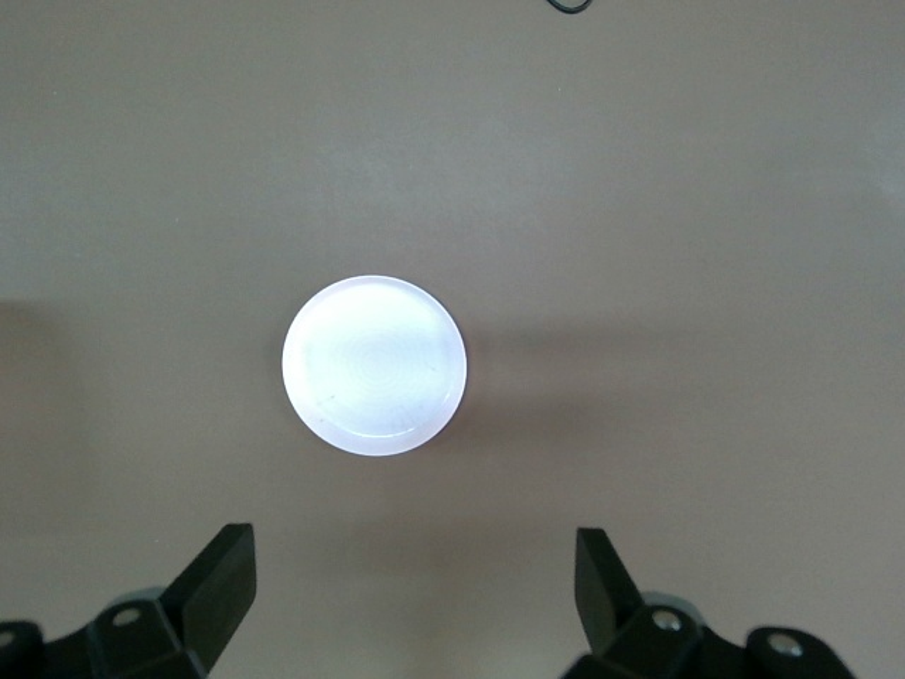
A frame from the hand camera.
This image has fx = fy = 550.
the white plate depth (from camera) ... 22.0 in
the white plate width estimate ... 7.2 in
